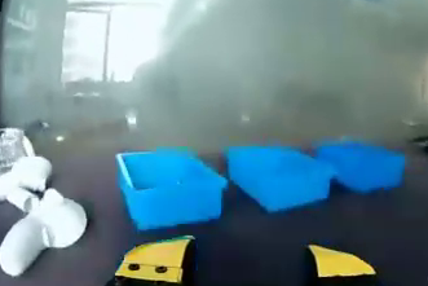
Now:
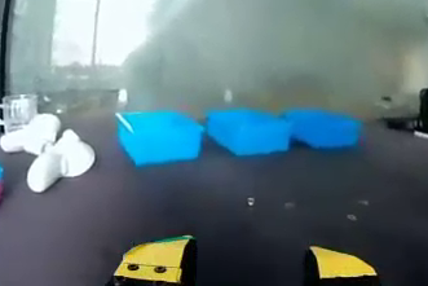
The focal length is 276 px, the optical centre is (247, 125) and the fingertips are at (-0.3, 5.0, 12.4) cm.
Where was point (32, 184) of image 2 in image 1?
[6, 267]
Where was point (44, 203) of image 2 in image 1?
out of view
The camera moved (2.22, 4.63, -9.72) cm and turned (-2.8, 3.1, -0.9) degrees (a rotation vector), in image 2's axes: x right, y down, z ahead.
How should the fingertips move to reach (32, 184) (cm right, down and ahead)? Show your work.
Same point in image 1: (6, 267)
Lens distortion: too large to triangulate
Depth by eye ≈ 23.7 cm
Right of the camera ≈ -24.3 cm
Down from the camera ≈ 6.7 cm
From the fingertips = (right, down, depth) − fingertips = (-24.3, 6.7, 23.7) − (-0.3, 5.0, 12.4) = (-24.0, 1.7, 11.3) cm
Would closing now pinch that exact spot? no
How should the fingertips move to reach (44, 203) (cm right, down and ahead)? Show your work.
Same point in image 1: out of view, so can't triangulate
Depth by eye ≈ 23.2 cm
Right of the camera ≈ -22.2 cm
Down from the camera ≈ 8.6 cm
From the fingertips = (right, down, depth) − fingertips = (-22.2, 8.6, 23.2) − (-0.3, 5.0, 12.4) = (-21.9, 3.6, 10.8) cm
Would closing now pinch that exact spot? no
